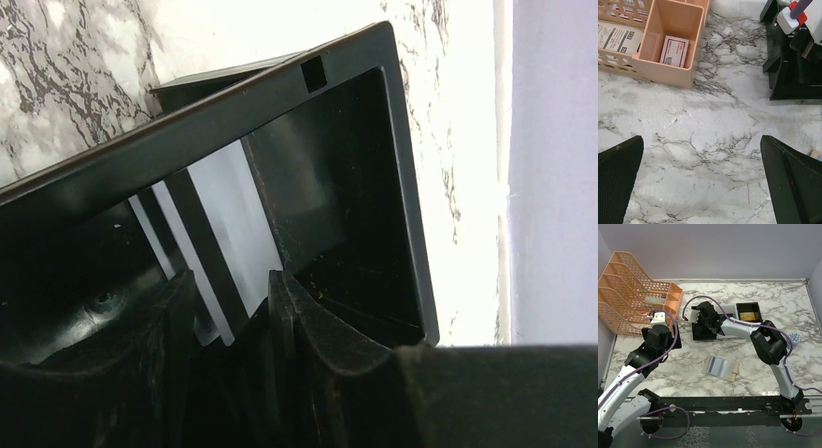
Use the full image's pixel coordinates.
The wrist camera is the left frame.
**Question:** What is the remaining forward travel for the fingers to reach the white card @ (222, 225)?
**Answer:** 2.9cm

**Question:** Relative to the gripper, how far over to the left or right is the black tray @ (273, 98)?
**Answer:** Right: 1.2cm

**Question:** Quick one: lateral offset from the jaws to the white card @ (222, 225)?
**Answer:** Left: 0.5cm

